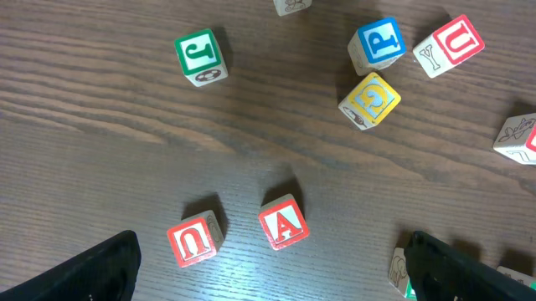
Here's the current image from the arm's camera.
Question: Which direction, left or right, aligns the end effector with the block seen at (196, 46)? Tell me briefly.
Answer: The block seen at (196, 46)? left.

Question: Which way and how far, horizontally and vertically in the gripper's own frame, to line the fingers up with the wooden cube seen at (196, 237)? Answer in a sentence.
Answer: Go 5.3 cm left and 7.3 cm down.

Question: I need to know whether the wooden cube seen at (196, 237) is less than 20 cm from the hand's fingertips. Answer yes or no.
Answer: yes

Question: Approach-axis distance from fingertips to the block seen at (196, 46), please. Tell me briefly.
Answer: The block seen at (196, 46): 14.8 cm.

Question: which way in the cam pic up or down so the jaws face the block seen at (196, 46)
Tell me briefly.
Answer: Up, in its own frame.

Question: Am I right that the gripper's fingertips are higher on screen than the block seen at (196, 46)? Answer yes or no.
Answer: No.

